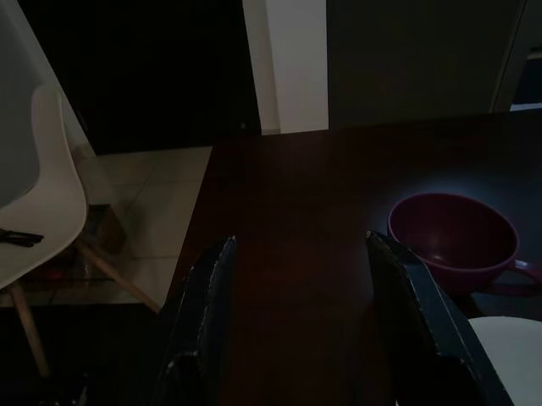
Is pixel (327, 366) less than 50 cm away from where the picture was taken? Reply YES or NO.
YES.
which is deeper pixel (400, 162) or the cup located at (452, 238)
pixel (400, 162)
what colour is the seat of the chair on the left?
the seat is white.
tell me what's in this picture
a dim room seen from above a dark table, with two black gripper fingers, a purplish mug and part of a round white item on the right, and a chair off to the left.
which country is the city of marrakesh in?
morocco
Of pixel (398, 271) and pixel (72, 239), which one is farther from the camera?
pixel (72, 239)
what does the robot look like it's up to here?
probably handling things on a table
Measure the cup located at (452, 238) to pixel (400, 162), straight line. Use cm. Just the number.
18.8
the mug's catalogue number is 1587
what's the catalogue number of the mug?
the mug's catalogue number is 1587.
